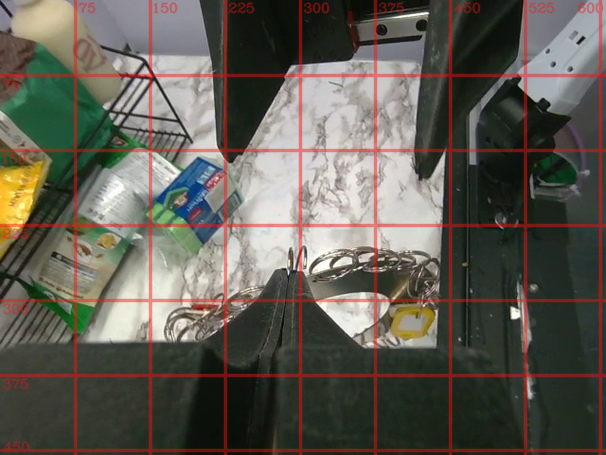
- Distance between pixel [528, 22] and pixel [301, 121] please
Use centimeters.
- 43.8 cm
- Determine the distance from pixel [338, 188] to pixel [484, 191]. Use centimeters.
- 21.4 cm
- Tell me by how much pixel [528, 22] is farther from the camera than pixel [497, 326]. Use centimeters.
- 19.6 cm
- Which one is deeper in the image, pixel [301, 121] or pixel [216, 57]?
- Pixel [301, 121]
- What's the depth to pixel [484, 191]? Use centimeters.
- 53.9 cm
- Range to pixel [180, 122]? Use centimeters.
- 61.7 cm
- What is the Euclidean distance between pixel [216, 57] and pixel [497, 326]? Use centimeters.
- 44.2 cm
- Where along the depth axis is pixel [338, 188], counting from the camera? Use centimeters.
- 57.7 cm
